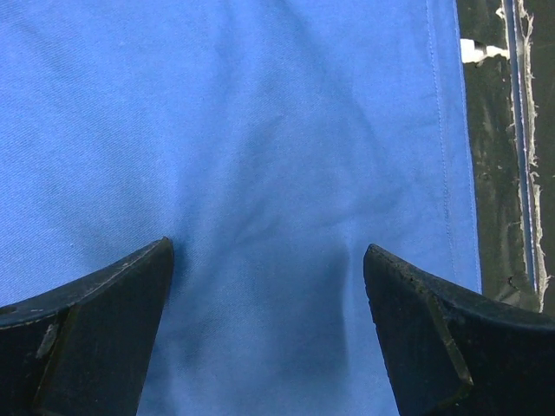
Which way is the cloth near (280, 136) from the fingertips, left or right, and how far? -> right 0.006 metres
How far must the end effector move forward until its tips are level with the cloth? -> approximately 0.041 metres
